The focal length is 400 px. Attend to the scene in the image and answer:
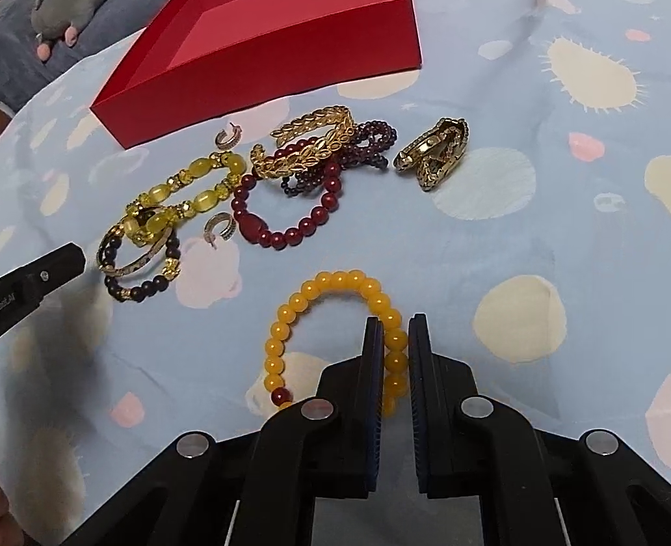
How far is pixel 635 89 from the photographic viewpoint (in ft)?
0.54

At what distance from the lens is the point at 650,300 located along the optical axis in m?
0.12

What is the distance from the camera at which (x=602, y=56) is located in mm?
184

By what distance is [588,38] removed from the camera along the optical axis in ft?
0.63

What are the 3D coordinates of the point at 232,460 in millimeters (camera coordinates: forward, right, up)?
(72, -21, -37)

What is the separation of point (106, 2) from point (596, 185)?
1336 millimetres

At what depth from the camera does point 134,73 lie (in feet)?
0.96

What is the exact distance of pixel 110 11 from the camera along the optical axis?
2.658 ft

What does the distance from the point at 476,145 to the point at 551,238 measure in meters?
0.06

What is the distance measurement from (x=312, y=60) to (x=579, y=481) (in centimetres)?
23.8

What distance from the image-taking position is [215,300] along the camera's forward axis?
18.5 centimetres

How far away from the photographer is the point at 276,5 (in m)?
0.33

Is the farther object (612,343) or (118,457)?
(118,457)

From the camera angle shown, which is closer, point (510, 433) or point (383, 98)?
point (510, 433)

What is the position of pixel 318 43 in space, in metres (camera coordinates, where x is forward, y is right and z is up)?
(0.207, -0.014, 0.131)

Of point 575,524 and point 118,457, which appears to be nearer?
point 575,524

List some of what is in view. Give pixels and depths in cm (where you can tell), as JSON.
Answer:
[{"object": "bench cloth", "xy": [622, 217], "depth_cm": 13.8}, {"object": "amber bead bracelet", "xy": [329, 314]}]

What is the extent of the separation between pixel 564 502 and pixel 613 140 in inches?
6.75
